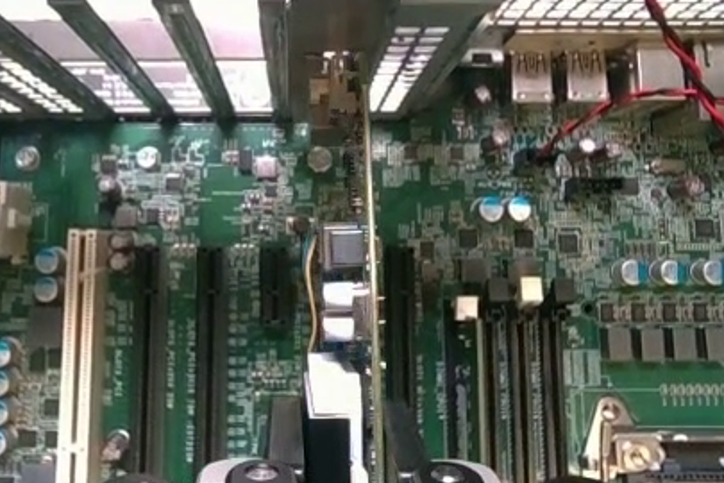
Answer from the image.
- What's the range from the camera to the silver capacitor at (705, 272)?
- About 22.4 centimeters
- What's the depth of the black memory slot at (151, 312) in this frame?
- About 23.1 centimeters
